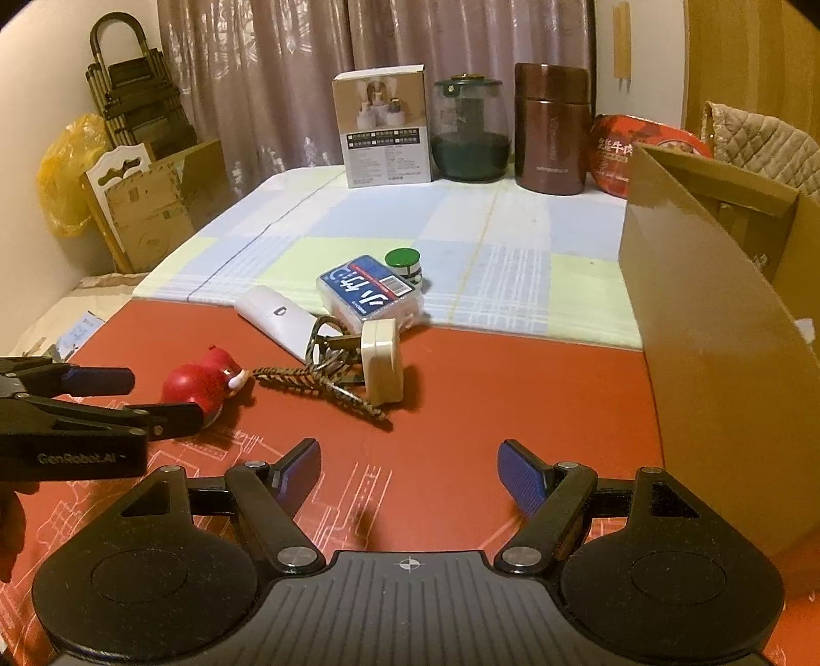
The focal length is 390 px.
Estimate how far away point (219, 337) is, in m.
0.32
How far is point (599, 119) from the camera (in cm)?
44.5
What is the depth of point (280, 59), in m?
1.18
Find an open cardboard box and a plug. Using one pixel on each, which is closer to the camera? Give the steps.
Open cardboard box: pixel (718, 317), depth ≈ 13.1 cm
Plug: pixel (380, 362), depth ≈ 21.9 cm
Compare the depths: 13.1 < 21.9
Closer to the camera: open cardboard box
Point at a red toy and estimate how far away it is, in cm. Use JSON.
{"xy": [201, 380], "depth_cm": 22.4}
